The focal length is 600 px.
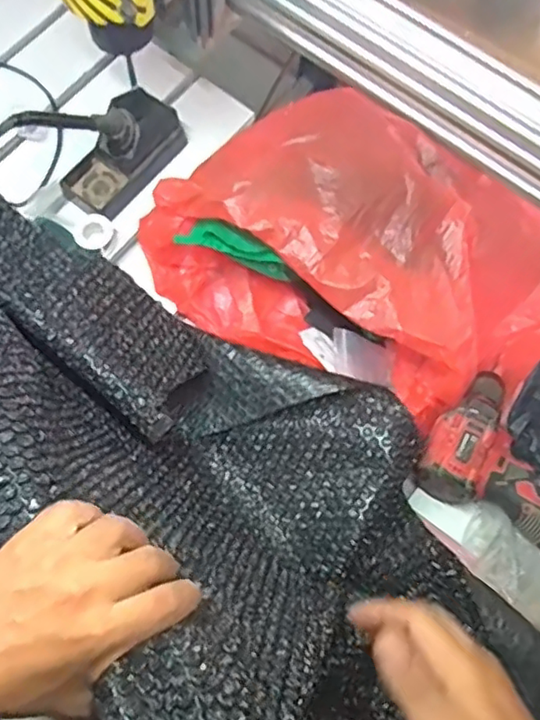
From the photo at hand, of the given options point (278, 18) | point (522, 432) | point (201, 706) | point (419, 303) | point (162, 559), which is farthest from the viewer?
point (278, 18)

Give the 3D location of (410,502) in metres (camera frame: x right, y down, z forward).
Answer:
(0.144, 0.150, 0.626)

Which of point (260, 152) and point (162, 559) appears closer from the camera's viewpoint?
point (162, 559)

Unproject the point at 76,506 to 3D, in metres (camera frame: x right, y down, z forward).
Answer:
(-0.116, 0.089, 0.353)

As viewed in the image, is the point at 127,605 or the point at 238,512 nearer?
the point at 127,605

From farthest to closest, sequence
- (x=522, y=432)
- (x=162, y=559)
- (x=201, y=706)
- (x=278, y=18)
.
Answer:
(x=278, y=18), (x=522, y=432), (x=162, y=559), (x=201, y=706)

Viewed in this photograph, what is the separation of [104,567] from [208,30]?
21.82 inches

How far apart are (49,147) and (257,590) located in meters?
0.582

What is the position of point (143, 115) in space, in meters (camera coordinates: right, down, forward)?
(-0.147, -0.281, 0.709)

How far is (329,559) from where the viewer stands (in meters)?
0.552

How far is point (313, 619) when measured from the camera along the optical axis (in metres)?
0.464

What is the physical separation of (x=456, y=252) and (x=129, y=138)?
0.380 meters

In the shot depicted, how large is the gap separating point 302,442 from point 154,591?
0.915 ft

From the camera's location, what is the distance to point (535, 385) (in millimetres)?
601

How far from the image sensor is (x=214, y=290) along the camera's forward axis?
2.216 ft

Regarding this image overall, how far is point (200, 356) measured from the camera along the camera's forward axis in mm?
608

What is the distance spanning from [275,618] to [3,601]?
0.205 metres

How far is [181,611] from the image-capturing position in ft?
1.088

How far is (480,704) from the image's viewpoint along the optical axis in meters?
0.311

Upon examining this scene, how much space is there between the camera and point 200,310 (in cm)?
64.2

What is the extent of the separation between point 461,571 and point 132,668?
283mm

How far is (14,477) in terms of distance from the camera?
36.7cm

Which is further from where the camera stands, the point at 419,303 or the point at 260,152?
the point at 260,152
